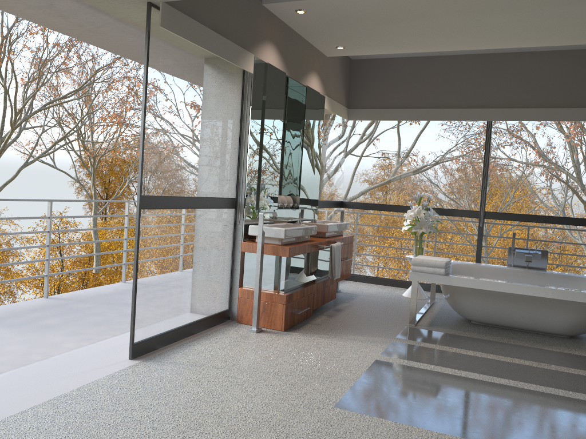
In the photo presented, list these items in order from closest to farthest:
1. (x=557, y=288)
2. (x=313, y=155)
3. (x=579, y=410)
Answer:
1. (x=579, y=410)
2. (x=557, y=288)
3. (x=313, y=155)

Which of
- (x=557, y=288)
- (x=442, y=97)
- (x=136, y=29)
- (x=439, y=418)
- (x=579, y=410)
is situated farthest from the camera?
(x=442, y=97)

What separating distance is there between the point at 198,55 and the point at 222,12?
12.9 ft

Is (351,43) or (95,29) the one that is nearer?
(95,29)

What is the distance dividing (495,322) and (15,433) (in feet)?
13.2

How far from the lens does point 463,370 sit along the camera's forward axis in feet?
11.6

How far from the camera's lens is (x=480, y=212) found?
623cm

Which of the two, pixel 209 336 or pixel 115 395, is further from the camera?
pixel 209 336

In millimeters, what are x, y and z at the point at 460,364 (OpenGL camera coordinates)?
(1217, -1088, -3677)

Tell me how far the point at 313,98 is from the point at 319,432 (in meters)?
3.91

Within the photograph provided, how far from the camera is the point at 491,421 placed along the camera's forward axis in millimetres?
2742

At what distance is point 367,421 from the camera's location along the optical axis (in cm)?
264

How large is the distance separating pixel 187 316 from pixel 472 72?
4.70 metres

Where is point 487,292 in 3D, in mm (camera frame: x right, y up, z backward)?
(1778, -714, -4643)

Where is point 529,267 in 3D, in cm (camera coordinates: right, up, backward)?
(259, -58, -555)

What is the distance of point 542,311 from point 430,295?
1820mm

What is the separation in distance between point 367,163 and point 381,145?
0.42m

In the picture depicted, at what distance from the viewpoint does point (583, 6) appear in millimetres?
4009

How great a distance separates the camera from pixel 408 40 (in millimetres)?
5164

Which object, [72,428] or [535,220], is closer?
[72,428]

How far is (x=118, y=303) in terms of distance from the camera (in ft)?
15.8

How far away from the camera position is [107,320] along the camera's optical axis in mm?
4224

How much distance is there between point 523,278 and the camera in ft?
17.6
